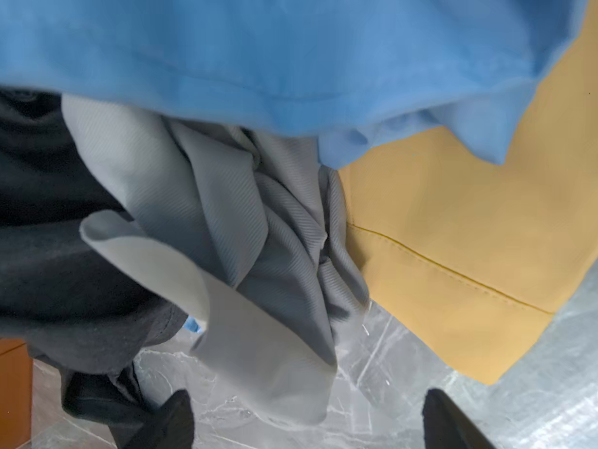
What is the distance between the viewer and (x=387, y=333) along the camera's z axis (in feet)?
0.584

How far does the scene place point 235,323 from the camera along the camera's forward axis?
0.093 metres

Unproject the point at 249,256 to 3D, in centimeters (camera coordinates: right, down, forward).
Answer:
(-1.7, 1.0, 11.3)

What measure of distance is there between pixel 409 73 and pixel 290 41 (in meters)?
0.027

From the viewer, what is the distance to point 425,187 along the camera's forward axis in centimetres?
12.9

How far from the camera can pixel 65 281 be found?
118 mm

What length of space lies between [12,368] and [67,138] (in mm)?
632

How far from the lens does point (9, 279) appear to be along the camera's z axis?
0.354ft

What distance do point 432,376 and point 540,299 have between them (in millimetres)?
75

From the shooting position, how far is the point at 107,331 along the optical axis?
0.392ft

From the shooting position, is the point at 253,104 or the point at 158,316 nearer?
the point at 253,104

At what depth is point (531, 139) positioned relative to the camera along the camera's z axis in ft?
0.336

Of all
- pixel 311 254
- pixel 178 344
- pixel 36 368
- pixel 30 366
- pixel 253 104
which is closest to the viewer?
pixel 253 104

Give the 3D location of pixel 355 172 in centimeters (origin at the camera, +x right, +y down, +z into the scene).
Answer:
(2.5, -2.1, 14.1)

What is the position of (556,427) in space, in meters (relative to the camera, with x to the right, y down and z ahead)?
(0.115, 0.084, 0.144)

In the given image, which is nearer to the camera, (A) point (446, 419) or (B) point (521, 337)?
(A) point (446, 419)

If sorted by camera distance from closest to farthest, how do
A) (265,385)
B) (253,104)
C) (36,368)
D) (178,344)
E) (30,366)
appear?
(253,104), (265,385), (178,344), (36,368), (30,366)

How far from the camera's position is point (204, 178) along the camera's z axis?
0.361 ft

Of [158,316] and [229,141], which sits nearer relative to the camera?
[229,141]

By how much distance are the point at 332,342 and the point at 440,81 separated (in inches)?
4.07

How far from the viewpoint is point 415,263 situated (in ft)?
0.460

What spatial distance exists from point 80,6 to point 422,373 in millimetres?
189

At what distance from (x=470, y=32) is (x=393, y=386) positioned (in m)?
0.170
